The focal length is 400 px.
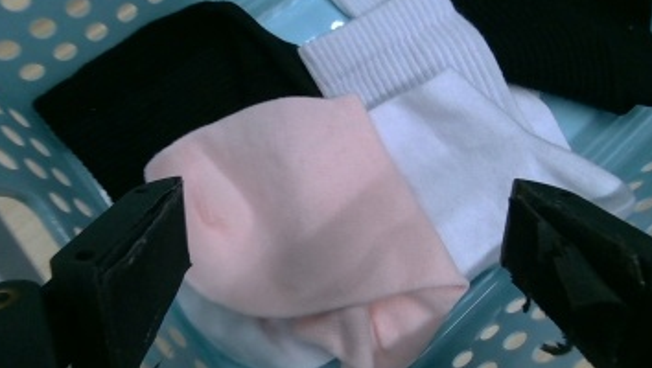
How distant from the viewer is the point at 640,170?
0.184m

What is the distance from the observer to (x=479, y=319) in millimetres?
170

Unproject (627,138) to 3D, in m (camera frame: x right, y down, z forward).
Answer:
(0.149, -0.022, 0.203)

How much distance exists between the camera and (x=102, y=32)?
0.163 m

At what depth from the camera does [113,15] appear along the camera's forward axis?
160 millimetres

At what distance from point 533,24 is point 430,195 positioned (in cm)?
9.5

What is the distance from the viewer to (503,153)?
0.161 metres

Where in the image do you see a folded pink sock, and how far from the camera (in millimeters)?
[306,207], 145 millimeters

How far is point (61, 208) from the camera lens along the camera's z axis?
0.130 meters

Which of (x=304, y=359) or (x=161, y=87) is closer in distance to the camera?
(x=304, y=359)

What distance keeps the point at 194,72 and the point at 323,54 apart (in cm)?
5.8

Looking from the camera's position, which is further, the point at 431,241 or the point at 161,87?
the point at 161,87

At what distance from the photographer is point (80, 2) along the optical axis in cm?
14.6

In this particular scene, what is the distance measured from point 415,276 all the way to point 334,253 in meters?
0.030

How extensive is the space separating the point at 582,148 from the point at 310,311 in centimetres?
15.8

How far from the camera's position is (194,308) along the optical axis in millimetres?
152

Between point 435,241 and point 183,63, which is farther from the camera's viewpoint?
point 183,63

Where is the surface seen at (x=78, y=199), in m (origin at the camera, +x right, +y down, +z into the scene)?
(-0.094, 0.006, 0.147)
